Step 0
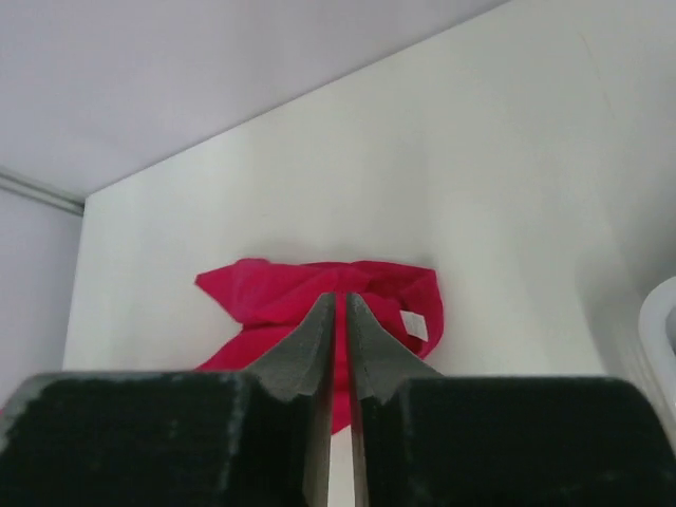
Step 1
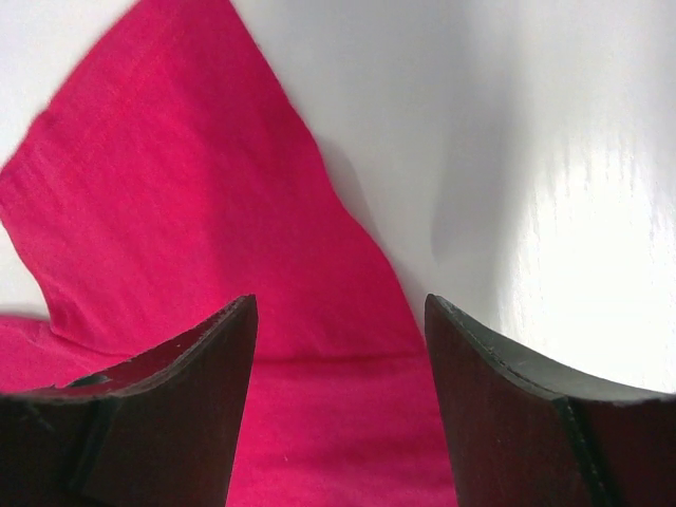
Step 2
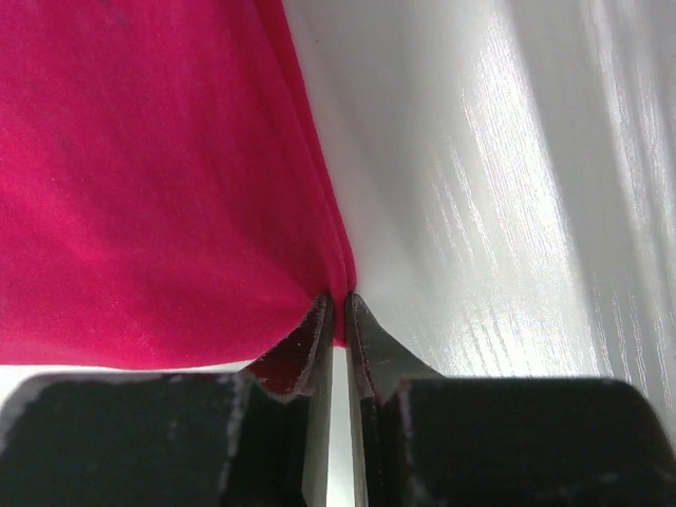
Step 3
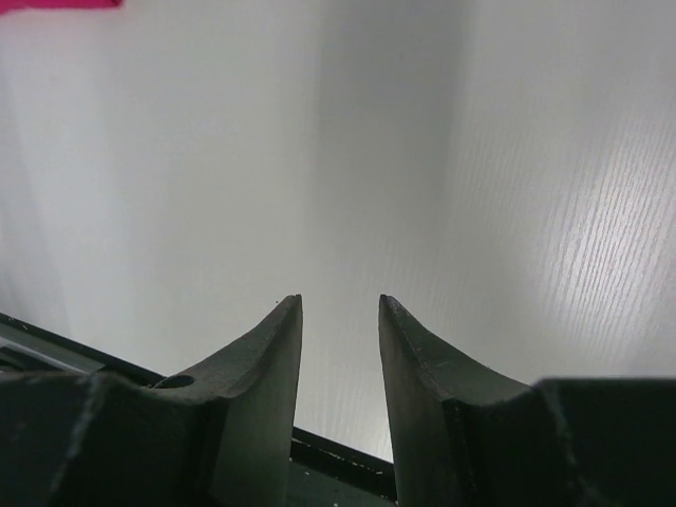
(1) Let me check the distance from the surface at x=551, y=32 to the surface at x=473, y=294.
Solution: About 6.1 in
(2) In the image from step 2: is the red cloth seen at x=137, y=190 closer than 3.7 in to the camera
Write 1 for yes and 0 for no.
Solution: 0
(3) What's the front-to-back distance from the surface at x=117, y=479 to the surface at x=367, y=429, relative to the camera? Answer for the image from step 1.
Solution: About 5.3 in
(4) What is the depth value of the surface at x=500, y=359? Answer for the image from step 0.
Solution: About 15.3 in
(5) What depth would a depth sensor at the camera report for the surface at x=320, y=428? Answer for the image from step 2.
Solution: About 3.2 in
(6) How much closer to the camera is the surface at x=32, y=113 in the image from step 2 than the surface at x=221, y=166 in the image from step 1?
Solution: 1.7 in
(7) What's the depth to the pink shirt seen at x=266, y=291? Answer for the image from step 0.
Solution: About 21.2 in
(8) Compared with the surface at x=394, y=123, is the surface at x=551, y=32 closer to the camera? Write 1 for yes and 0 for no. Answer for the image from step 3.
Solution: 1
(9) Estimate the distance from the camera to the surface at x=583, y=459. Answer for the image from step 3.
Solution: About 1.2 in
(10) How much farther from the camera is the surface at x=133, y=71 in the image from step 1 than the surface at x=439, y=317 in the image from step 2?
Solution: 1.0 in
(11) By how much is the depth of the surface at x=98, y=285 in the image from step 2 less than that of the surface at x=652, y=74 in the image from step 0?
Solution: 9.4 in
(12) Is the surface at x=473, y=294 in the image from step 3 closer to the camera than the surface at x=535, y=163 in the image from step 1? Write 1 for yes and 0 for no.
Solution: 0
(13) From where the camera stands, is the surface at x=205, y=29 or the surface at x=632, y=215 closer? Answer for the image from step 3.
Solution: The surface at x=632, y=215
